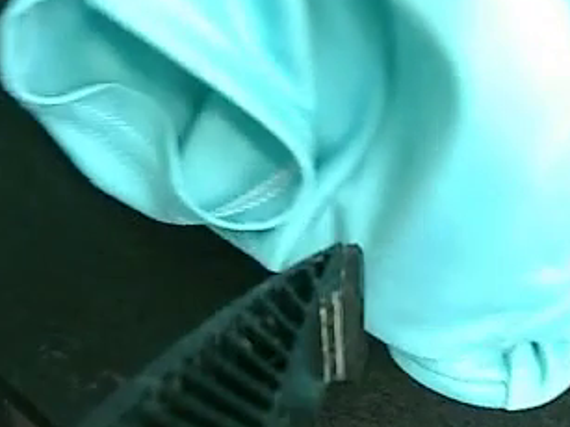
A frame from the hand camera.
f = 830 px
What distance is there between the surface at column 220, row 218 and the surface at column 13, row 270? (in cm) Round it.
8
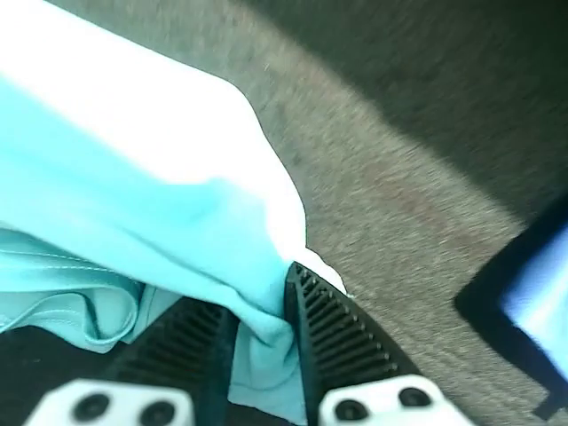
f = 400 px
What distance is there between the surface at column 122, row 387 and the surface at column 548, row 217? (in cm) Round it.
20
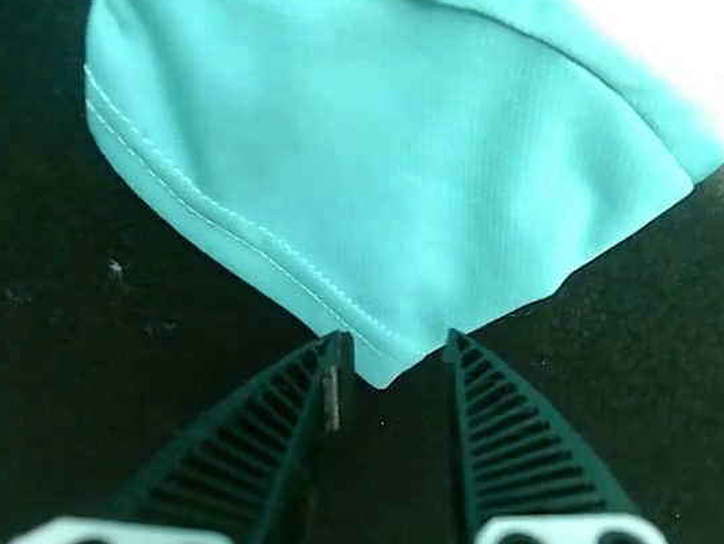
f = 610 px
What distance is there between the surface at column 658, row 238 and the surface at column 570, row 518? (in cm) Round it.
10
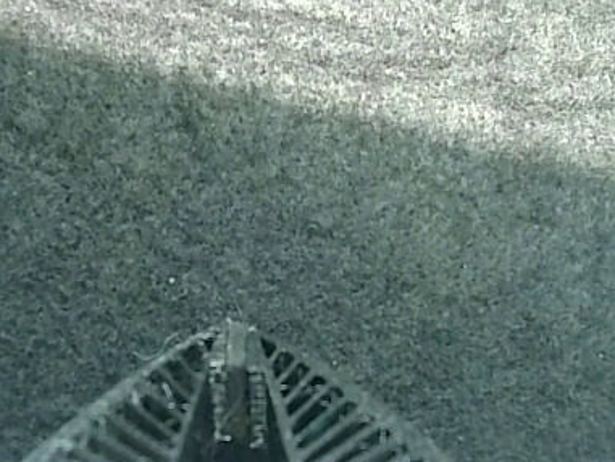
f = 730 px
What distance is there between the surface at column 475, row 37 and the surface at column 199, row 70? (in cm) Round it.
6
